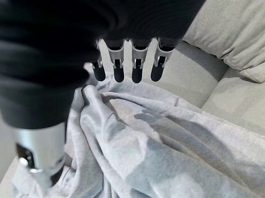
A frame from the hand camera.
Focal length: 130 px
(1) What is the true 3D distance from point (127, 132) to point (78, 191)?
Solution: I get 8.4 centimeters.
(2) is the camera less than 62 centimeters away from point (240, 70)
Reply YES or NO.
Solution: YES.
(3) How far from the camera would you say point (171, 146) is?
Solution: Looks like 15.4 centimeters.
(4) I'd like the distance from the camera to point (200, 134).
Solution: 21.5 centimeters.
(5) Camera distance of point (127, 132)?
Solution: About 14.3 centimeters.
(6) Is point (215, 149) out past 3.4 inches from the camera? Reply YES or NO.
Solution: YES.
